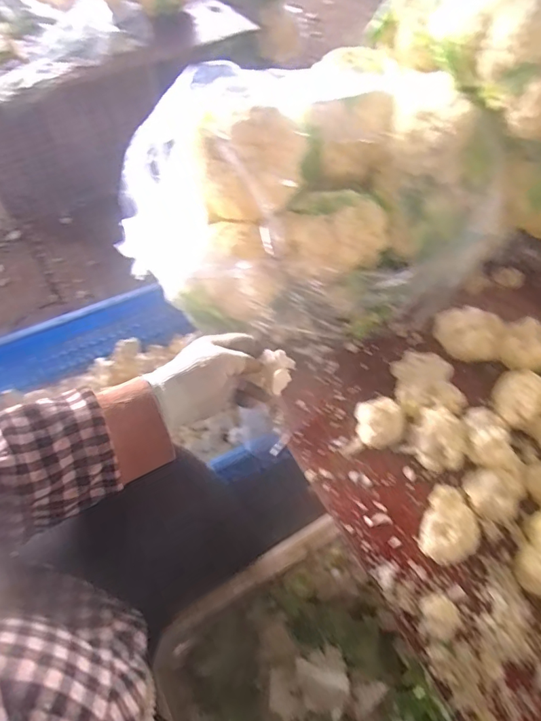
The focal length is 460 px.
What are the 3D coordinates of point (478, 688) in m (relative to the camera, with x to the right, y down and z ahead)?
(0.191, 0.299, 0.429)

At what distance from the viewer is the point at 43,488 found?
0.361 metres

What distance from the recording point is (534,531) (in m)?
0.460

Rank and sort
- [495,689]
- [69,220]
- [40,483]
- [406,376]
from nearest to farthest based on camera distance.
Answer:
[40,483], [495,689], [406,376], [69,220]

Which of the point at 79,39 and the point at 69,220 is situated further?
the point at 69,220

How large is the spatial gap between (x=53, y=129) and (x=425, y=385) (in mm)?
1136

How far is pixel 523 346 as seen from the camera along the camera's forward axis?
1.853ft

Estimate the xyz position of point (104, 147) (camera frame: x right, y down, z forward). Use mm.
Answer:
(-452, -582, 1265)

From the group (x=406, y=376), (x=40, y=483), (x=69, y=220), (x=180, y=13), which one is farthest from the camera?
(x=69, y=220)

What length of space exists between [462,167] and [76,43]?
0.960m

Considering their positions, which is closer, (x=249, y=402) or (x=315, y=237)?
(x=249, y=402)

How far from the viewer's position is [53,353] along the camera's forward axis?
31.90 inches

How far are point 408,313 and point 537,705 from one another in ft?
1.443

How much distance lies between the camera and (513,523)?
0.504 meters

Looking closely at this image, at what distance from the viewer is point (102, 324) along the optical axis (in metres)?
0.817

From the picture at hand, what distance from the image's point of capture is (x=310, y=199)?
627 millimetres

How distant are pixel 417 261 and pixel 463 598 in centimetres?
40.5

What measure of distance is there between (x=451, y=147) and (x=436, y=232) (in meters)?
0.107

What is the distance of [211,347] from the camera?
46.0 centimetres

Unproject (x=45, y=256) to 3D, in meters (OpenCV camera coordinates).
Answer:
(-0.616, -0.286, 1.291)

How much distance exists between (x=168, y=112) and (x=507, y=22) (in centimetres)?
39.5

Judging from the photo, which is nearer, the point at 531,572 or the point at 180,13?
the point at 531,572

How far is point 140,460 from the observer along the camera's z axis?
41.3cm
